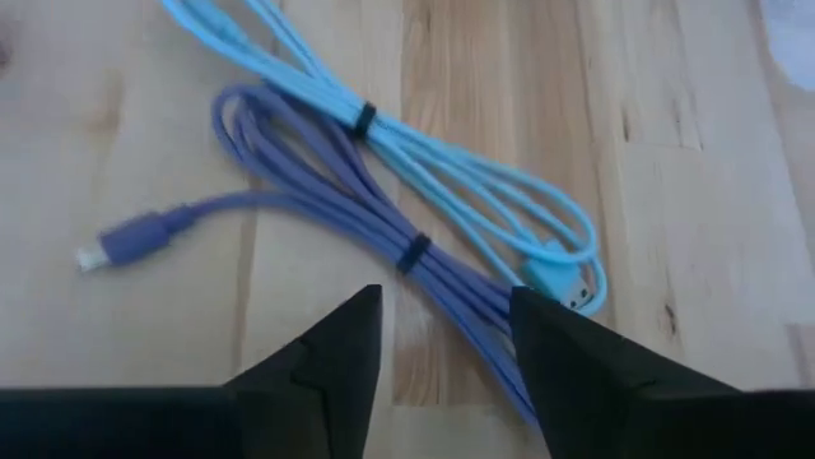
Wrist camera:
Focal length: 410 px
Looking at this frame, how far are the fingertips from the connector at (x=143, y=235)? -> 8.7 cm
